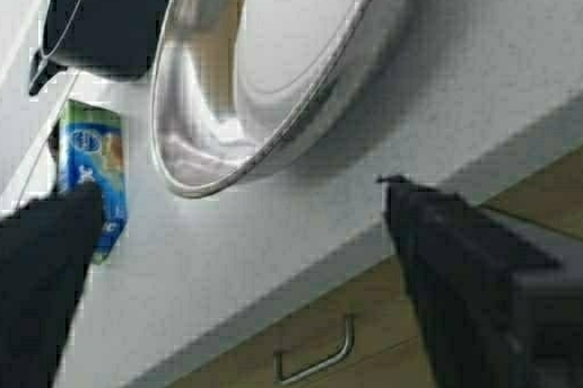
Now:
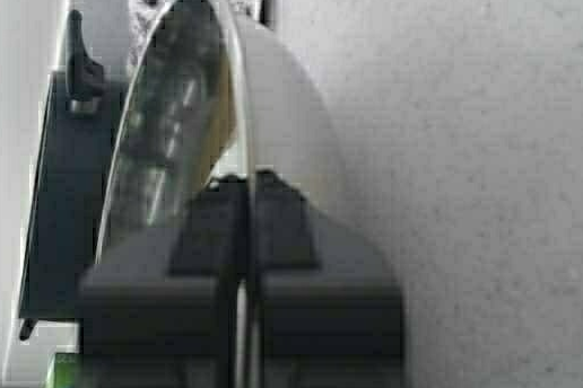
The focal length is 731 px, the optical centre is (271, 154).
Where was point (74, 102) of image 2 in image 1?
out of view
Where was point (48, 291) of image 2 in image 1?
[108, 12]
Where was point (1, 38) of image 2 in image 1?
out of view
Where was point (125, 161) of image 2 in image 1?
out of view
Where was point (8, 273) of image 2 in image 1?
out of view
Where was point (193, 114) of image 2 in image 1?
out of view
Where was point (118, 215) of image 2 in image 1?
out of view
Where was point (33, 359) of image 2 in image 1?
out of view
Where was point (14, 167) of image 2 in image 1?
out of view
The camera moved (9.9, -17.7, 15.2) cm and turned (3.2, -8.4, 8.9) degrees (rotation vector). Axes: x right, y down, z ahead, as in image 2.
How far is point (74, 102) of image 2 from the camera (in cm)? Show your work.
In image 1: out of view, so can't triangulate
Depth ≈ 60.8 cm
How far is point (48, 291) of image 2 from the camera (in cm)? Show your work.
In image 1: (108, 12)
Lens distortion: small
Without the rotation = (108, 12) rotated by (-3.2, 8.4, -8.9) degrees = (202, 74)
Disparity in y = 74 - 291 = -217 px
Pixels from centre = 74 - 154 = -80 px
Depth = (focal length * move down - pixels from centre * move ahead) / disparity = (731 * (-17.7) - (-80) * 15.2) / (-217) = (-12938.7 - (-1216)) / (-217) = -11722.7 / (-217) = 54.0 cm
